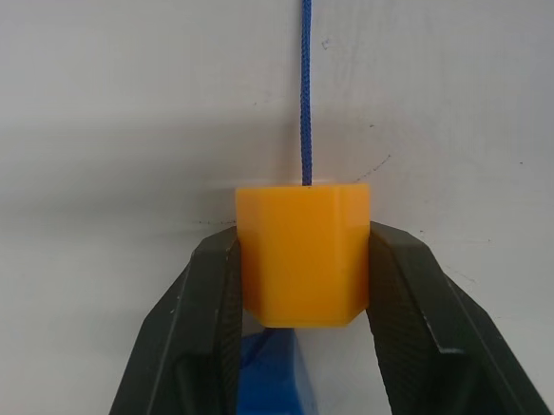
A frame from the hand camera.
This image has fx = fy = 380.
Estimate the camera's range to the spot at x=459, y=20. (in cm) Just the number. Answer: 10.0
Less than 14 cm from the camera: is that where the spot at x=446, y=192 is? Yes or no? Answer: yes
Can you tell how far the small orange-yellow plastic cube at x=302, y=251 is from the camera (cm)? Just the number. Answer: 8.0
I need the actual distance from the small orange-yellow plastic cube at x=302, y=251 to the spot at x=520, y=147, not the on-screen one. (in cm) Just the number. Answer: 7.1
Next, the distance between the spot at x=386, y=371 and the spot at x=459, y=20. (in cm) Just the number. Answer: 9.1
